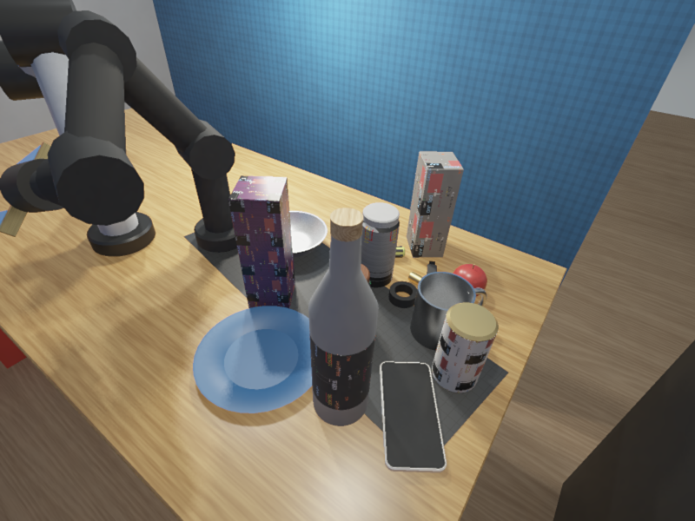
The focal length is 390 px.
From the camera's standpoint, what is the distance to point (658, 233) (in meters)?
2.15

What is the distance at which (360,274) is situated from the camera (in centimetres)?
38.8

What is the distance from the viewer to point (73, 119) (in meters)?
0.44

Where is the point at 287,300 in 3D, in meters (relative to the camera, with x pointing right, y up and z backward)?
(-0.101, -0.066, -0.653)

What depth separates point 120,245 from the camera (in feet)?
2.46

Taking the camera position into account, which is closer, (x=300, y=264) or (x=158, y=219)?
(x=300, y=264)

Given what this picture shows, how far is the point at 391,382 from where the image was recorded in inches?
21.88

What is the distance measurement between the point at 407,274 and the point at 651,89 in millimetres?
550

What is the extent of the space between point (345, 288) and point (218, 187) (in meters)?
0.45

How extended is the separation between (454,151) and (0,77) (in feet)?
2.97

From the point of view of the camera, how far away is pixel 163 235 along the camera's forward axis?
2.707 feet

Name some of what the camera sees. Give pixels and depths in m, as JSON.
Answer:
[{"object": "bottle", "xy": [342, 326], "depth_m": 0.392}, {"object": "phone", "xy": [410, 418], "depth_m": 0.514}, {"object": "jar", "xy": [380, 242], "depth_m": 0.646}, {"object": "box", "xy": [264, 239], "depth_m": 0.574}]

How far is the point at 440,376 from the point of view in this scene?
54.9 centimetres

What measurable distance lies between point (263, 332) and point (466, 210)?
2.199 feet

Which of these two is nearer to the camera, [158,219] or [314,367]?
[314,367]

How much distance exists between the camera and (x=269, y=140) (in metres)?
1.36

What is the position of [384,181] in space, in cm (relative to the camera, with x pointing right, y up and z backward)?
(11.0, 23.4, -116.2)
